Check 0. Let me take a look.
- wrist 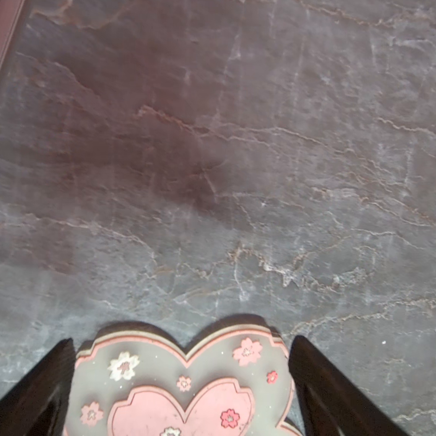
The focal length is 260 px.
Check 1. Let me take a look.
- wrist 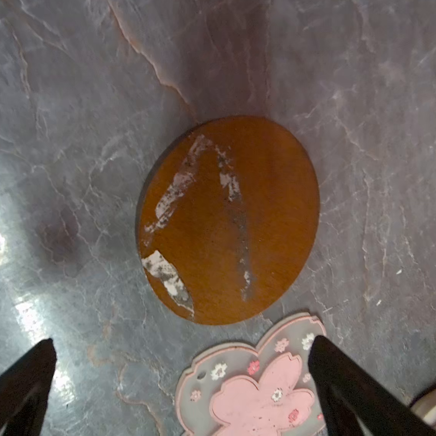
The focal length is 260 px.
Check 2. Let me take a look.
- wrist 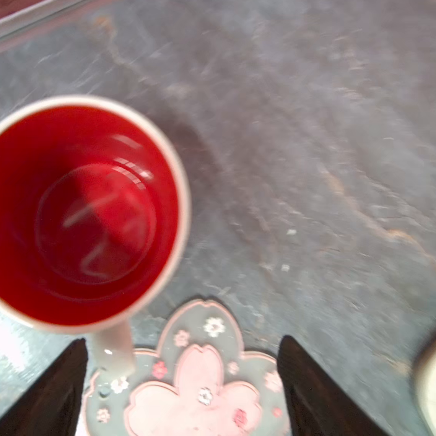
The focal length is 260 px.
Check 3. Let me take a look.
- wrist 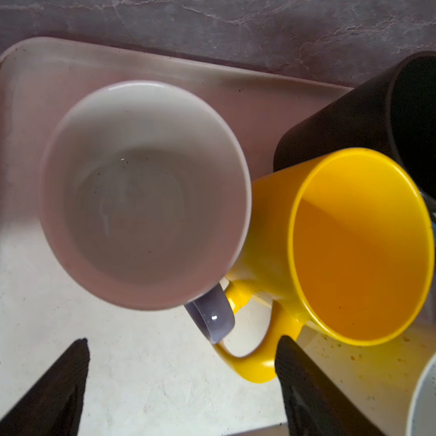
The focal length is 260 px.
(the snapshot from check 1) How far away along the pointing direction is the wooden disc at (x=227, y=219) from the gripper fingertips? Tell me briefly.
Something like 2.2 in.
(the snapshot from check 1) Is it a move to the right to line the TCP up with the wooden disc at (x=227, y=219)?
yep
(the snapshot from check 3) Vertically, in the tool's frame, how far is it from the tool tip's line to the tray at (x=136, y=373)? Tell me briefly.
Approximately 3.5 in down.
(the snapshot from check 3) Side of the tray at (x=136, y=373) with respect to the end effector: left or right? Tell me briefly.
left
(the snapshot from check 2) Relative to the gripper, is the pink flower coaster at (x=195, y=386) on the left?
nope
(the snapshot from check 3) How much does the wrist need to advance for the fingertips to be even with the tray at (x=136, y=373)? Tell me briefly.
Looks like 1.9 in.
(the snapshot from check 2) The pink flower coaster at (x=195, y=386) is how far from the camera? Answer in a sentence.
The camera is 7.4 in from the pink flower coaster at (x=195, y=386).
